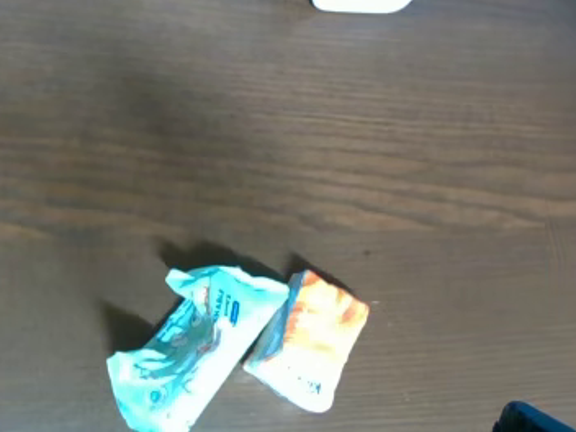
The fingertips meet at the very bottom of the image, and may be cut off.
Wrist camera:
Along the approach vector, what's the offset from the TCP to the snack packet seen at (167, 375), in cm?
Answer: 16.3 cm.
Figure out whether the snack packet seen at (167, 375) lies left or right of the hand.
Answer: Left.
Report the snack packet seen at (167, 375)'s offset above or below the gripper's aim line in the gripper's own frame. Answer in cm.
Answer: 12.5 cm down.
